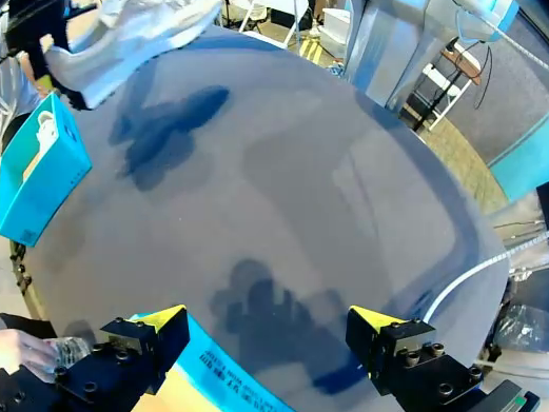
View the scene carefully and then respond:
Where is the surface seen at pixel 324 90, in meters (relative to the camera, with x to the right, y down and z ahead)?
(0.127, -0.298, 0.506)

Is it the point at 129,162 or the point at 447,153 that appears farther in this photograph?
the point at 447,153

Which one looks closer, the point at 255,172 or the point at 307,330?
the point at 307,330

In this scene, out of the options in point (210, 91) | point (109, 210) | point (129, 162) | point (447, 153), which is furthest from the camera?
point (447, 153)

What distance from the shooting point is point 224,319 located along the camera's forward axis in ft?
1.02

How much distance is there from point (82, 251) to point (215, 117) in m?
0.41

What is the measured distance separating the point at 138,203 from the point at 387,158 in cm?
52.4

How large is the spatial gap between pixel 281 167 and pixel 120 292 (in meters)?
0.39

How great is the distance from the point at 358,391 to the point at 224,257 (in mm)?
342

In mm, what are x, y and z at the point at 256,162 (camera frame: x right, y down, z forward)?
(-33, -82, 416)

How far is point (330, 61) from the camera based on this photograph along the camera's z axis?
177.9 centimetres

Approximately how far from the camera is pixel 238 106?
0.47 meters

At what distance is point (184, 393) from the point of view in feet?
0.82

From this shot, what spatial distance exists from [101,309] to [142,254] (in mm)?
151

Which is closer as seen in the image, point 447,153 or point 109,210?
point 109,210

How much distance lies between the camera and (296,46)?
1844 millimetres

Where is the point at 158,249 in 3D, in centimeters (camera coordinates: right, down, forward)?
(-20.3, 7.3, 34.7)

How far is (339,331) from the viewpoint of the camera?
0.31 m

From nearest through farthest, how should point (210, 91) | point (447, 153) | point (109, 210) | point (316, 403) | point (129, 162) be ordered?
point (316, 403) → point (109, 210) → point (129, 162) → point (210, 91) → point (447, 153)

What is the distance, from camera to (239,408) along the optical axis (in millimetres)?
168

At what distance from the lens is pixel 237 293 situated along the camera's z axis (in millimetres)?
329

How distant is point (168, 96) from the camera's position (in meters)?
0.49

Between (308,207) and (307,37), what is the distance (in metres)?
2.51
